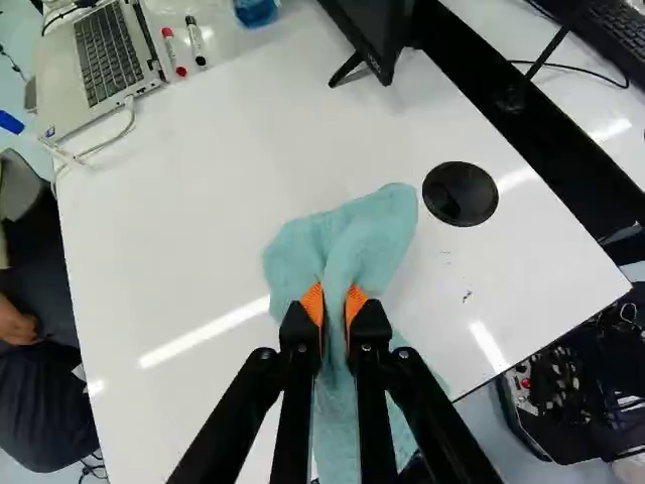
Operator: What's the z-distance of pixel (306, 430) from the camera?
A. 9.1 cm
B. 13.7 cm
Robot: A
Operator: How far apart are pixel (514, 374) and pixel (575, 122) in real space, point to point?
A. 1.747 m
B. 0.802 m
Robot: B
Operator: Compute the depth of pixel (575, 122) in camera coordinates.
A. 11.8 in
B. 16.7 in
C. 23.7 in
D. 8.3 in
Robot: A
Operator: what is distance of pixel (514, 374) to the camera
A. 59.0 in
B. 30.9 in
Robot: B
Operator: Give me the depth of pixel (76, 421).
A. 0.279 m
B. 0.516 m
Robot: B
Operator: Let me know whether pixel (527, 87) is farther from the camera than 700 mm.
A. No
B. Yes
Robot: A
